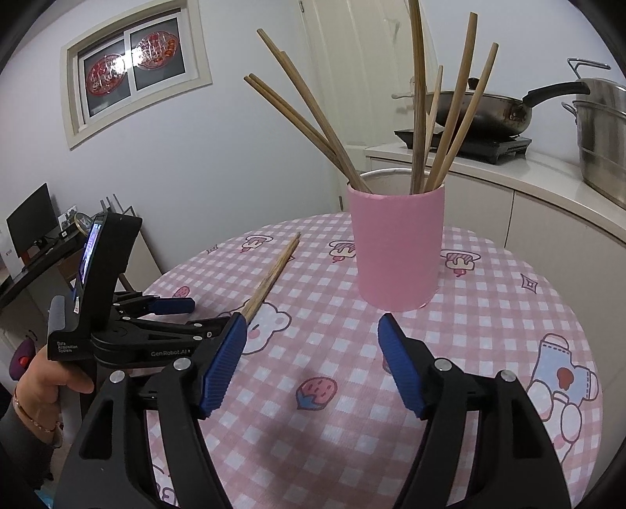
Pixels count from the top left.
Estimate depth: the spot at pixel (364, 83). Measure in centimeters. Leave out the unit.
100.7
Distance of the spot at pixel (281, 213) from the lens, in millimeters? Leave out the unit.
1691
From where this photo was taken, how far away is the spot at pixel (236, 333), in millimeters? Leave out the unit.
106
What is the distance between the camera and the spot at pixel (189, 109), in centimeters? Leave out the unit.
113.1
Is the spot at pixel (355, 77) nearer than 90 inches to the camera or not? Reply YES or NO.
YES
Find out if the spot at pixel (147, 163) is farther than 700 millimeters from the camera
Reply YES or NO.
YES
